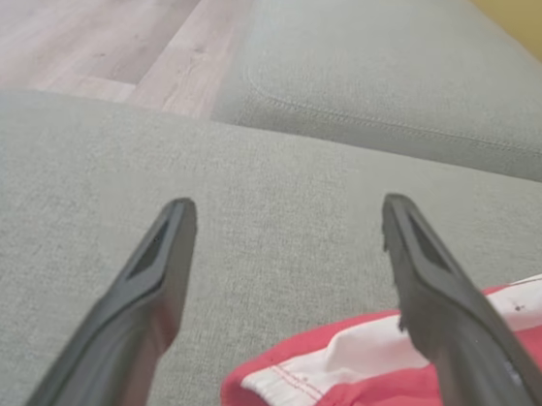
The distance between the lens and the spot at pixel (439,188) is 14.4 in.
The distance separating the spot at pixel (250,263) and the spot at pixel (265,24) is roughly 22.7 in.
Between the spot at pixel (166,92) and the spot at pixel (430,121), the distance is 33.0 in.
Comparing the spot at pixel (430,121) and the spot at pixel (147,329), the more distant object is the spot at pixel (430,121).
Looking at the spot at pixel (250,263) and the spot at pixel (265,24), the camera sits closer to the spot at pixel (250,263).
Between the spot at pixel (472,339) and the spot at pixel (439,188), the distance is 12.4 in.
The depth at the spot at pixel (472,339) is 2.8 in.
